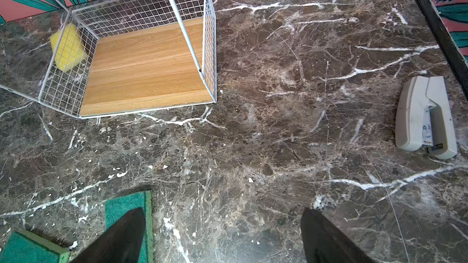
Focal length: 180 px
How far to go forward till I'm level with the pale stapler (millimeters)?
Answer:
151 millimeters along the approach axis.
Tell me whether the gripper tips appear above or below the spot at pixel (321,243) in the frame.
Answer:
In the frame, the gripper tips are above the spot at pixel (321,243).
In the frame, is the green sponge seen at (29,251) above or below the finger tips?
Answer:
The green sponge seen at (29,251) appears below the finger tips in the frame.
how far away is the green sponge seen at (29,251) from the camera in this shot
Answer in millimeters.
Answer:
The camera is 290 millimeters from the green sponge seen at (29,251).
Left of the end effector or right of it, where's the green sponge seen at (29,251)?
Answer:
Should be left.
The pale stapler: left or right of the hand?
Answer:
For the pale stapler, it's right.
